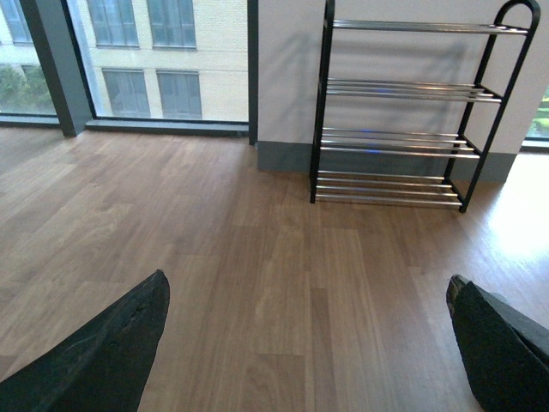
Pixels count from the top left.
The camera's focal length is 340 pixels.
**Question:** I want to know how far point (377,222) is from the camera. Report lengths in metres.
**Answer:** Point (377,222) lies at roughly 0.995 m from the camera.

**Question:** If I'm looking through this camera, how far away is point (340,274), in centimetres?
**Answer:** From the viewpoint of this photo, point (340,274) is 81.6 cm away.

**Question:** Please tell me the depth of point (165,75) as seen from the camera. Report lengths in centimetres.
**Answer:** Along the camera's viewing axis, point (165,75) is 164.9 cm out.

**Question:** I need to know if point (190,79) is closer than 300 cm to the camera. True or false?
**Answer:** true

